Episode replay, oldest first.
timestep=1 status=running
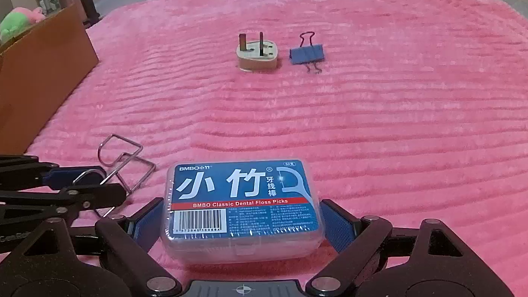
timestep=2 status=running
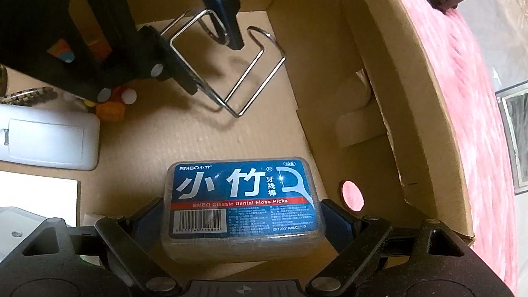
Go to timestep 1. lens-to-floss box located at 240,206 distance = 124 mm.
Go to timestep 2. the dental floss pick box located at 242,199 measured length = 67 mm.
